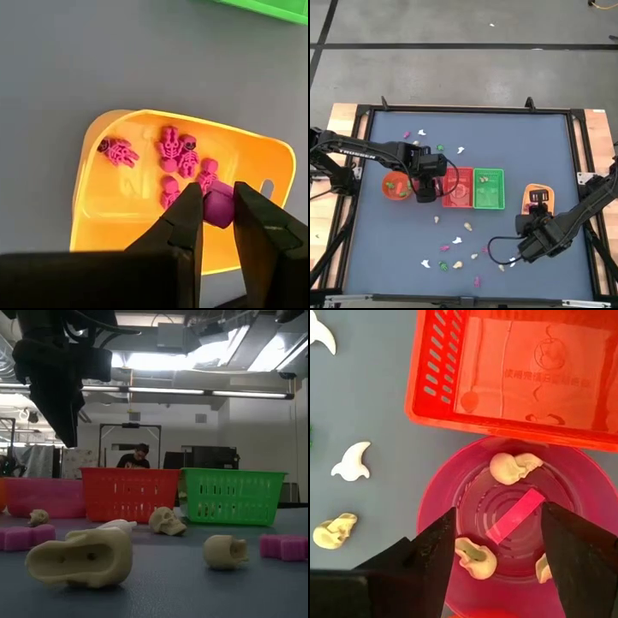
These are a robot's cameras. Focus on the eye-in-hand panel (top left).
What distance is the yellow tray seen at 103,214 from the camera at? Somewhere near 0.21 metres.
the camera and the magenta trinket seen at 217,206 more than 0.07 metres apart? yes
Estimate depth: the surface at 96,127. Looks like 0.16 metres.
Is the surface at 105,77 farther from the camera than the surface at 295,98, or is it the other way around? The farther one is the surface at 295,98.
